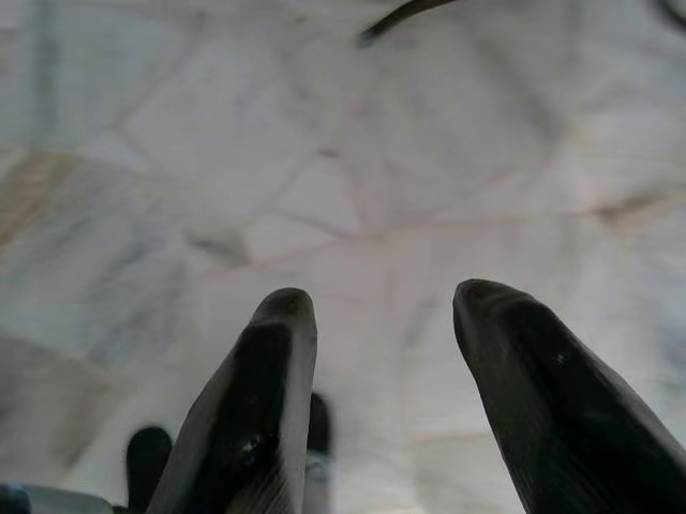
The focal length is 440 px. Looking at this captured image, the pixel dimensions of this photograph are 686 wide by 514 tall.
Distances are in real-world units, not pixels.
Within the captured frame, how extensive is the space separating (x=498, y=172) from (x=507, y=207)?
2.60 inches

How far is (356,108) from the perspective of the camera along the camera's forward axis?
2.695ft

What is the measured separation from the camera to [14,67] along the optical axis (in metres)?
0.88

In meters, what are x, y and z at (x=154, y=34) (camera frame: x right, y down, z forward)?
(-0.385, -0.451, 0.878)

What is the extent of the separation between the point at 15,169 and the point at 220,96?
42.1cm

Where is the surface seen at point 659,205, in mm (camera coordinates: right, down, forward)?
(556, -89, 757)

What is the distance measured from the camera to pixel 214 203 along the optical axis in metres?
0.80

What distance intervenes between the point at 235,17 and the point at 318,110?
0.28 metres

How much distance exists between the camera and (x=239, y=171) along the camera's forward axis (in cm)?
81.1

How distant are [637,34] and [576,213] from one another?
0.38 meters

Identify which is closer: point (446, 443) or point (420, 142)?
point (446, 443)

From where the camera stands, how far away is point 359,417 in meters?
0.64

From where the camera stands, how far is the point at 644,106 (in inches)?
31.08

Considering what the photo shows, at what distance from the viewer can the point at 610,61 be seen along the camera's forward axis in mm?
809

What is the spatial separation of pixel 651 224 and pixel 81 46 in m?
1.14

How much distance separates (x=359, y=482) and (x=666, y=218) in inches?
26.69

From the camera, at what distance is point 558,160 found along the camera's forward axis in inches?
30.64

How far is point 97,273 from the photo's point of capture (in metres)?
0.80

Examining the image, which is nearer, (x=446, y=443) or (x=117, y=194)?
(x=446, y=443)

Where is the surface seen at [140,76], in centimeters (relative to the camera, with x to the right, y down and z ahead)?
(-40.4, -35.7, 85.8)
